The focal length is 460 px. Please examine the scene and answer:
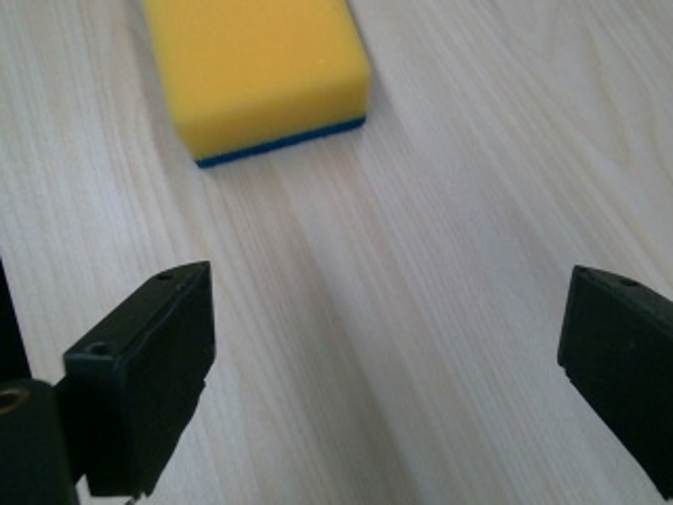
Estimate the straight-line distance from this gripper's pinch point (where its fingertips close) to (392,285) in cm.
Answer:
6.1

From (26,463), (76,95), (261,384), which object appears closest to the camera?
(26,463)

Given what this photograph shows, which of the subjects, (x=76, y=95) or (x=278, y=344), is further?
(x=76, y=95)

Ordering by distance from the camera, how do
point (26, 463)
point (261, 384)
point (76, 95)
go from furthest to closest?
point (76, 95) > point (261, 384) > point (26, 463)

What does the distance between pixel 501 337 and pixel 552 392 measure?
0.085ft

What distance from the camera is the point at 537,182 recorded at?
18.3 centimetres

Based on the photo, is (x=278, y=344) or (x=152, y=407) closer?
(x=152, y=407)

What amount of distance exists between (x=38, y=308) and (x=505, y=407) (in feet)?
0.566

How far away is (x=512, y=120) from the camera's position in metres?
0.189

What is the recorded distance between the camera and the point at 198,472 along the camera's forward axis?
0.155 meters

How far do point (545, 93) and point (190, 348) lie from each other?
0.180 meters

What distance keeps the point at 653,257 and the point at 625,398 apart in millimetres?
126

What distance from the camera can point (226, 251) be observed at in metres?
0.173

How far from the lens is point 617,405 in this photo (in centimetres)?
7.9

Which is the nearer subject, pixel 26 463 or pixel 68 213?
pixel 26 463

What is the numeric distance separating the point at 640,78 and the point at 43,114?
252mm

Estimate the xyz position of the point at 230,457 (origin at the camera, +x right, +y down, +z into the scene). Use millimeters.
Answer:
(-36, 70, 156)

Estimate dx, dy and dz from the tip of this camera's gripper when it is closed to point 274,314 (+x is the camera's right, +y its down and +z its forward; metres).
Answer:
(-0.033, 0.016, 0.056)

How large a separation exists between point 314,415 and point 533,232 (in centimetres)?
10.8

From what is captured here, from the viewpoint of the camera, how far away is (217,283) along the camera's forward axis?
0.171 meters

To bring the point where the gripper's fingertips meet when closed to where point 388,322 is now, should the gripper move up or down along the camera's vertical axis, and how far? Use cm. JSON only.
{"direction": "down", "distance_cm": 1.9}

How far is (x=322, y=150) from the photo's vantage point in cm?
18.4

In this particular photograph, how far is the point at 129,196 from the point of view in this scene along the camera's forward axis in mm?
178

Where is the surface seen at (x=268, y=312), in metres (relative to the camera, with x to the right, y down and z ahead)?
(-0.025, 0.022, 0.168)

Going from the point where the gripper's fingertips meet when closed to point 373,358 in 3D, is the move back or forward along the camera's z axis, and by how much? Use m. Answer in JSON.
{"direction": "forward", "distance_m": 0.053}

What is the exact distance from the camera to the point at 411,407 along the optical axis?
0.529 ft

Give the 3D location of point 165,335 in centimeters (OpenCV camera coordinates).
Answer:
(-2.8, 1.4, 7.5)
